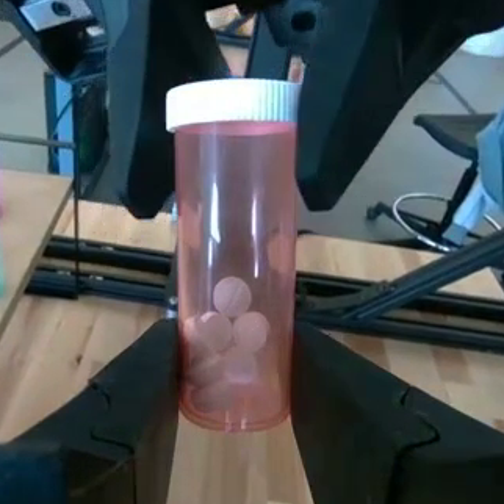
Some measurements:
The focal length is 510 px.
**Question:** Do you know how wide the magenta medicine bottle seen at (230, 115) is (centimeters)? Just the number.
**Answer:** 2.2

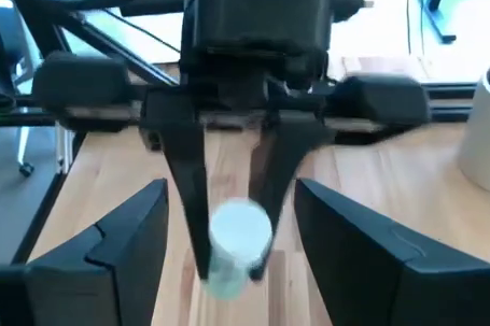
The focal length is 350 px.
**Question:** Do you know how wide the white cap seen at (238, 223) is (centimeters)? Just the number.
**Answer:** 2.6

